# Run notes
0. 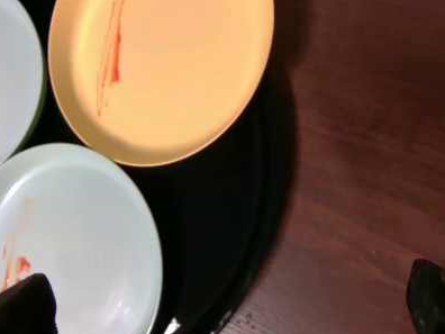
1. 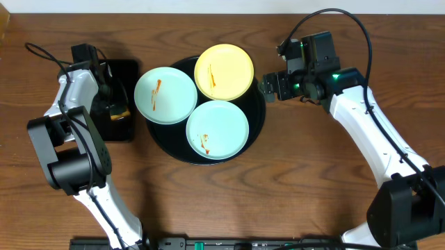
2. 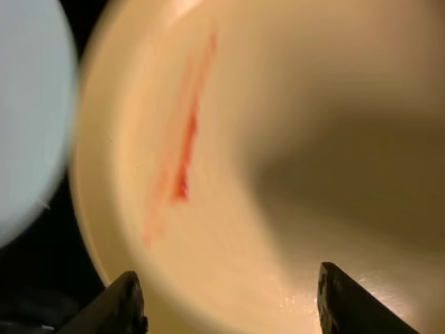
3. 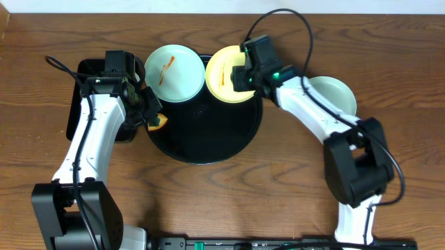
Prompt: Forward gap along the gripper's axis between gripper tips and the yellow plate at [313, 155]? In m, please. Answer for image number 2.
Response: 0.078 metres.

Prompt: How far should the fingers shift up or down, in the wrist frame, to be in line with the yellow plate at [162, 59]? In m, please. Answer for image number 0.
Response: 0.030 metres up.

